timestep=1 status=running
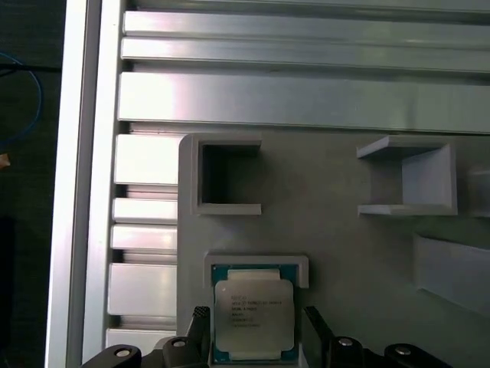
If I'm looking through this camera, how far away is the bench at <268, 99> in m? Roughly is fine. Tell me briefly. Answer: It's about 0.19 m away.
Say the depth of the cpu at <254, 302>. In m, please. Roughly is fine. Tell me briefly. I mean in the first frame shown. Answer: It's about 0.16 m away.
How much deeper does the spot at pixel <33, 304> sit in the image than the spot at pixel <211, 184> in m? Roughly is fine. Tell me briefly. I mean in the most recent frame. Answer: Estimated 0.84 m.
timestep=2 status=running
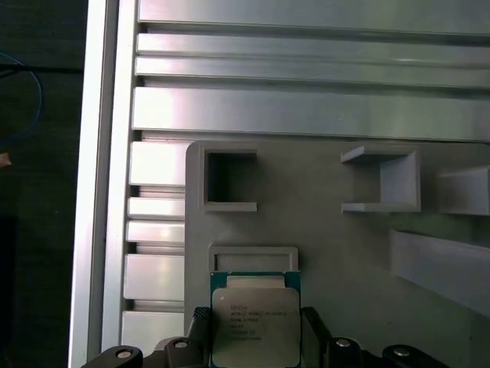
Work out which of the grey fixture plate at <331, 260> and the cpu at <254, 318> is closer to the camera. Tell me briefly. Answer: The cpu, by the look of it.
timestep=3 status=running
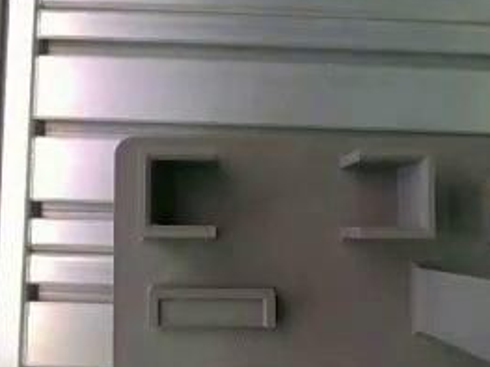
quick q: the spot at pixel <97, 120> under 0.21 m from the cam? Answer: no
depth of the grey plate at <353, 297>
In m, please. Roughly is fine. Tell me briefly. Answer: Looks like 0.35 m.
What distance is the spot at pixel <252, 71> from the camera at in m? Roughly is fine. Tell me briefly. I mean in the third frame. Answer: 0.36 m.
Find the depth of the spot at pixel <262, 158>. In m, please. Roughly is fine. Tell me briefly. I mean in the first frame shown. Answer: Its depth is about 0.18 m.
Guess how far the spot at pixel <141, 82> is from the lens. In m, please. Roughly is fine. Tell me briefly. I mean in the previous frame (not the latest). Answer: Maybe 0.23 m.
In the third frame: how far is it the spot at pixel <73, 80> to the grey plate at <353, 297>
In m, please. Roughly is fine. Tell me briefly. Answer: Estimated: 0.17 m.
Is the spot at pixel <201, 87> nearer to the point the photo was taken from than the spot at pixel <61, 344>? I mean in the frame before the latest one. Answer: yes
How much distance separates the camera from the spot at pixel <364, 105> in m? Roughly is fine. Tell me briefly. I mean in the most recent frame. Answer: I'd estimate 0.36 m.
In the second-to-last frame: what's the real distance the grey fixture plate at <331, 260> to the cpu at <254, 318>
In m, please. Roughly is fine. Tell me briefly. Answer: 0.09 m
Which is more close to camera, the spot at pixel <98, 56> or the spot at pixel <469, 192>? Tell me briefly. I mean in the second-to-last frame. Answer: The spot at pixel <469, 192> is the nearer one.
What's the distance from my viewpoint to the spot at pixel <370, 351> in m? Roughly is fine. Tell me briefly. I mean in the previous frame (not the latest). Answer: Roughly 0.21 m from the viewpoint.
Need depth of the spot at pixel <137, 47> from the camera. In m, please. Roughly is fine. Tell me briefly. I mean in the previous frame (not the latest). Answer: 0.22 m from the camera.
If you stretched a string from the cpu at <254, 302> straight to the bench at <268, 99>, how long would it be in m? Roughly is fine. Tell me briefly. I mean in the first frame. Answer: About 0.12 m apart.
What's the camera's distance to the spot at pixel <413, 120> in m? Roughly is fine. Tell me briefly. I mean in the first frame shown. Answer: That's 0.19 m.
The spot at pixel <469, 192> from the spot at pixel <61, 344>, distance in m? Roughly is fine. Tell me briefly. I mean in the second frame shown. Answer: Around 1.25 m, point to point.
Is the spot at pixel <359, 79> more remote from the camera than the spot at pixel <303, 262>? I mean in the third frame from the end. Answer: yes
